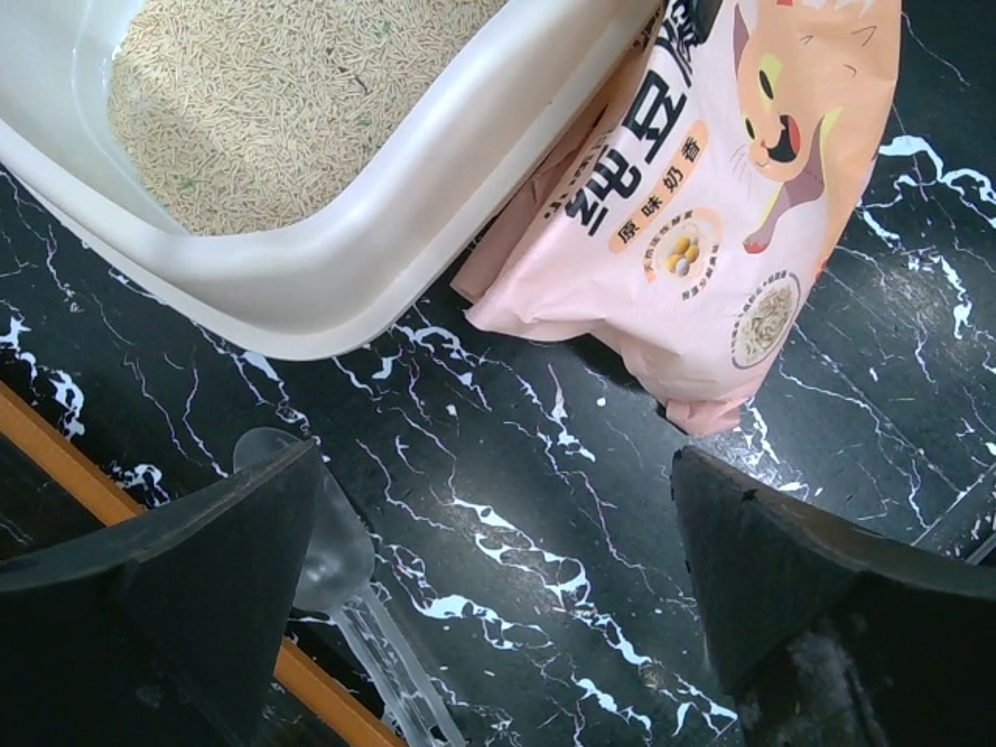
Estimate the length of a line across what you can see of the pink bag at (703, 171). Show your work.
Real size ≈ 13.7 cm
Opposite edges: (588, 110), (834, 240)
Size in the image = √((834 - 588)² + (240 - 110)²) = 278 px
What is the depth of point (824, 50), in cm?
26.5
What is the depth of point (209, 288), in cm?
22.4
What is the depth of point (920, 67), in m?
0.356
